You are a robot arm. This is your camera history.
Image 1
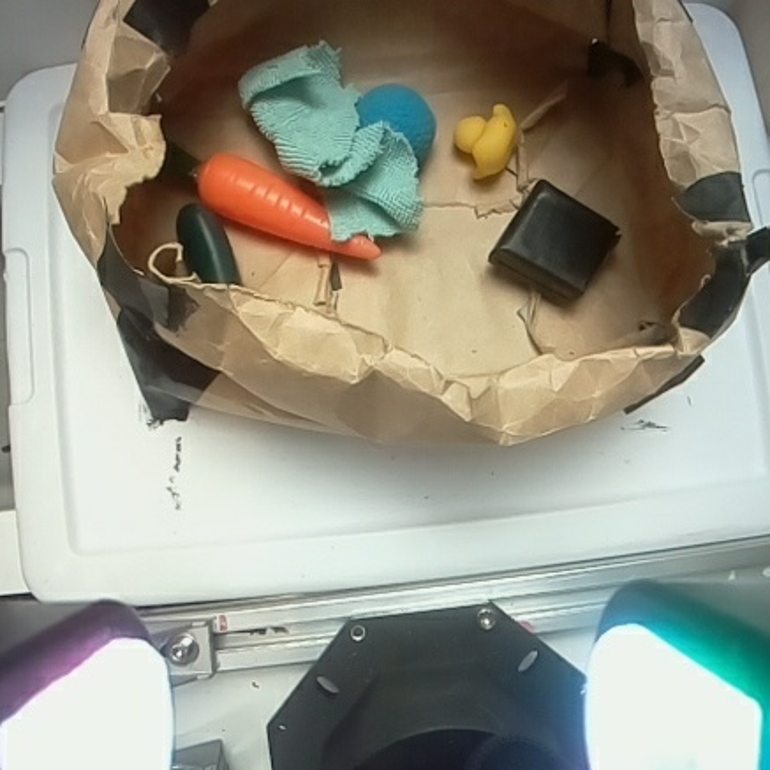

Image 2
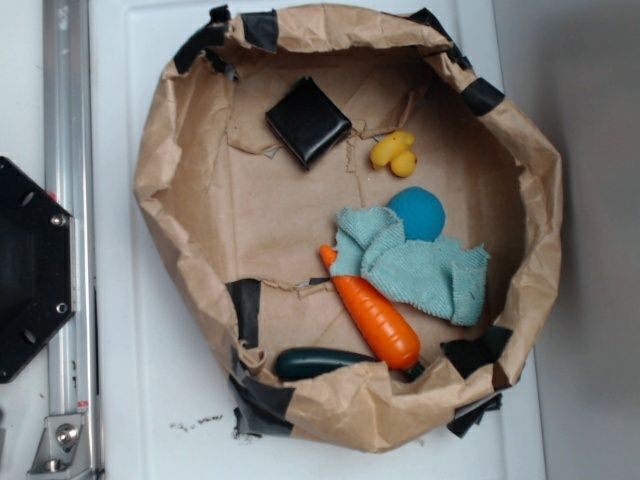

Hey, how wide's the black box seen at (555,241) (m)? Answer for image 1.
0.05
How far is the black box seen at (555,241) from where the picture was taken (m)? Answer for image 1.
0.28
